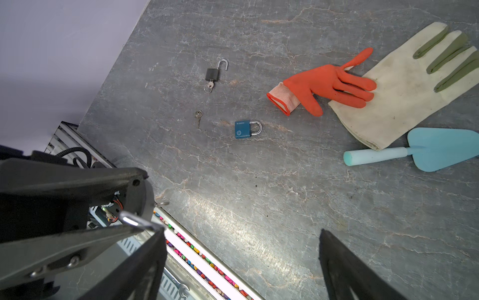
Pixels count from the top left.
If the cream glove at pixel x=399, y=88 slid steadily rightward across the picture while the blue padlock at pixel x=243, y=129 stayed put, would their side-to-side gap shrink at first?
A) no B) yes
A)
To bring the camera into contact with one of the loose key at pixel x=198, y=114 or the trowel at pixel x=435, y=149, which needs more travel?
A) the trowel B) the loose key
B)
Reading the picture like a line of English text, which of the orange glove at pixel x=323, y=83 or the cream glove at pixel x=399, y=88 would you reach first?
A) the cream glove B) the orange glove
B)
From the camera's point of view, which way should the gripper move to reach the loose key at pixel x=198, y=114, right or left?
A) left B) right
A)
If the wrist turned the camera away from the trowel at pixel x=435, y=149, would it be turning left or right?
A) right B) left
B)
